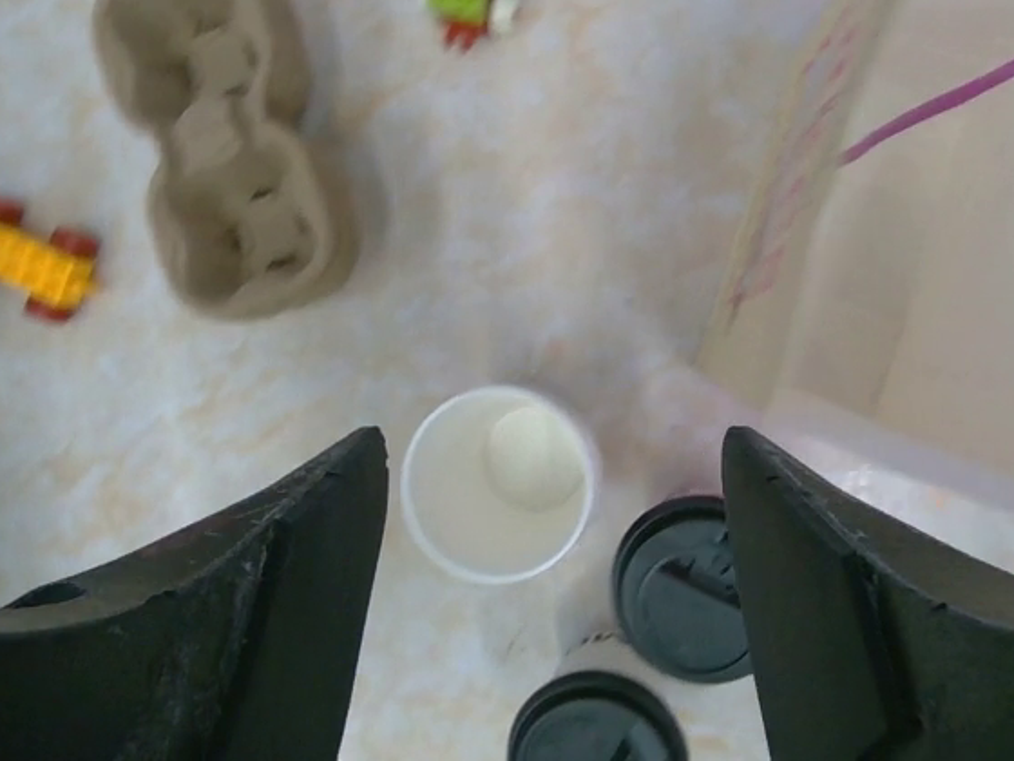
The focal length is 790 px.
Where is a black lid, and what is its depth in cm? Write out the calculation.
Pixel: (672, 571)
Opposite edges: (661, 504), (690, 679)
Span in pixels = √((690 − 661)² + (679 − 504)²) = 177 px
Actual span ≈ 8.3 cm
Depth = focal length × actual span ÷ span in pixels = 790 × 8.3 ÷ 177 = 37.0 cm
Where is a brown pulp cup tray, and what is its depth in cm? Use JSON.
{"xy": [198, 35], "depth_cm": 48.6}
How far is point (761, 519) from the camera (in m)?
0.12
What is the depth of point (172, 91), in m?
0.48
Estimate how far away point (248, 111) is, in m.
0.45
